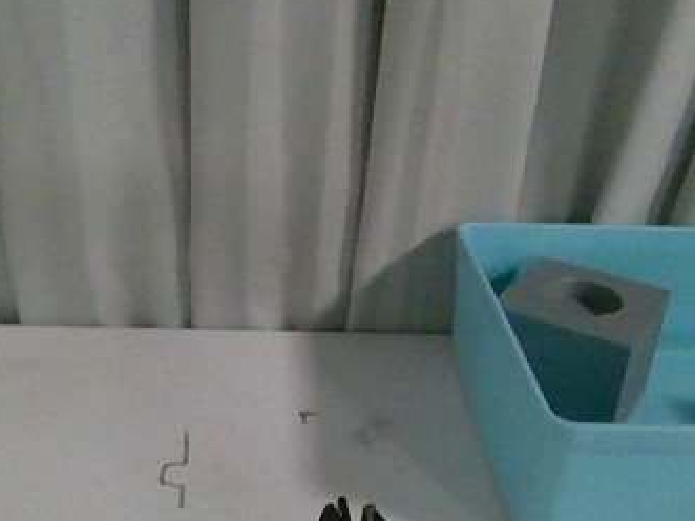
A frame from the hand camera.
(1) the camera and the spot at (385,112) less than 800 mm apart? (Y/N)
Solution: Y.
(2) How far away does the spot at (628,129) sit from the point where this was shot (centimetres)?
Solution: 59.6 cm.
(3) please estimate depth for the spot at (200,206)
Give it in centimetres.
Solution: 59.1 cm.
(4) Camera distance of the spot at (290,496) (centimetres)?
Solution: 49.2 cm.
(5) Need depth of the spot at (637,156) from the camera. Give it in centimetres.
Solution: 60.6 cm.
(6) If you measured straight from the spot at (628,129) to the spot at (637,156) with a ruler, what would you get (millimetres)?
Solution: 22 mm.
